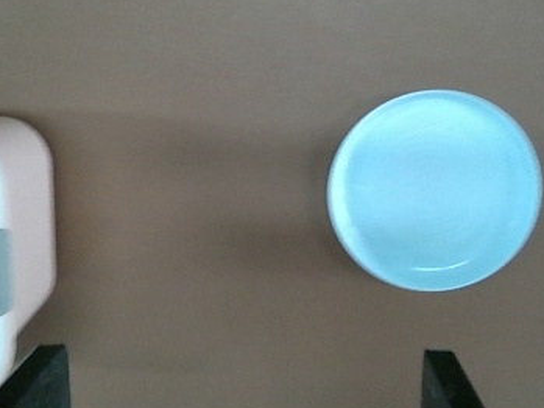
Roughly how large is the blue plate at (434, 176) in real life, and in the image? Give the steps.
True span: about 19.1 cm
Edge pixels: (328, 190), (541, 190)
Apparent span = 541 - 328 = 213 px
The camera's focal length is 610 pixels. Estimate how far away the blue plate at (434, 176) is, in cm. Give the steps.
Depth = focal length * true span / apparent span = 610 * 19.1 / 213 = 54.7 cm
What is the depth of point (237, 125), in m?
0.561
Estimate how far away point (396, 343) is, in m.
0.582
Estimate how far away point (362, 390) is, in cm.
59.1
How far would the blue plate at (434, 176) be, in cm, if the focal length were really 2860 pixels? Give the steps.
Depth = focal length * true span / apparent span = 2860 * 19.1 / 213 = 256.5 cm
